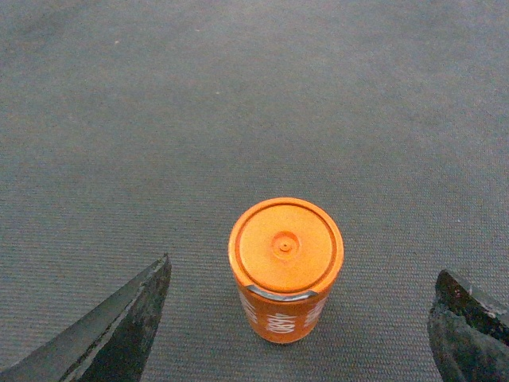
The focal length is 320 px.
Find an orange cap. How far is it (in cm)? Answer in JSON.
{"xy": [285, 247], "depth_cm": 12.3}
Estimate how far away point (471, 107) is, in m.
0.306
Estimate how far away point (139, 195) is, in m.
0.246
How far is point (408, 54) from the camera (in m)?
0.373
